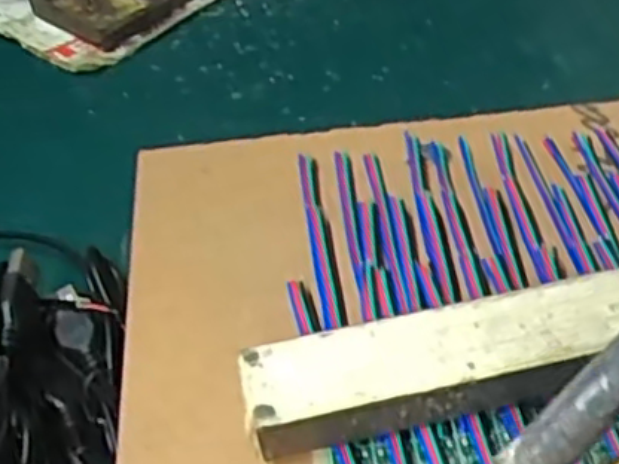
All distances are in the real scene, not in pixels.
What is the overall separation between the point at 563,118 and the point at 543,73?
0.301ft

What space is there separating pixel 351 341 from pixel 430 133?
132 mm

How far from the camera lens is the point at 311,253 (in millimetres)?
309

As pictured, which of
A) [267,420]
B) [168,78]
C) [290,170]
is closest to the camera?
[267,420]

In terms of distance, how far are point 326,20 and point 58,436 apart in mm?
285

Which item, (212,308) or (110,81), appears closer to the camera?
(212,308)

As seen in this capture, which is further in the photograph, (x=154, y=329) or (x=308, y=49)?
(x=308, y=49)

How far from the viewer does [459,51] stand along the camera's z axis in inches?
17.88

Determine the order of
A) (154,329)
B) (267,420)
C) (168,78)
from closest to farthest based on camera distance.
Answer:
(267,420), (154,329), (168,78)

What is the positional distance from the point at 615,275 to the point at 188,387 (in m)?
0.133

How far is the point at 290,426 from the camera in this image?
23.2 cm

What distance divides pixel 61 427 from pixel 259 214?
102mm

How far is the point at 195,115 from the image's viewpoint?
1.402 ft

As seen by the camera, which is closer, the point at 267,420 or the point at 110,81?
the point at 267,420

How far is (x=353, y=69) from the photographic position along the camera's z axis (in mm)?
447

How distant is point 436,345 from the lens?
0.805 feet

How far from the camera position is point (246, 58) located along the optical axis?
0.459 meters

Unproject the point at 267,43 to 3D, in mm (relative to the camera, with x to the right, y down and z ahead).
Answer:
(-23, -102, 470)

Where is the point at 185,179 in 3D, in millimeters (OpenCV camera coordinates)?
(-49, -21, 345)

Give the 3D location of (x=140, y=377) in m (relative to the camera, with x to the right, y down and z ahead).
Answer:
(-0.052, 0.045, 0.270)

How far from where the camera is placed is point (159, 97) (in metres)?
0.437

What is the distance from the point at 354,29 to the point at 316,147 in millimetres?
148

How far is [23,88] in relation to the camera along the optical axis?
448 mm
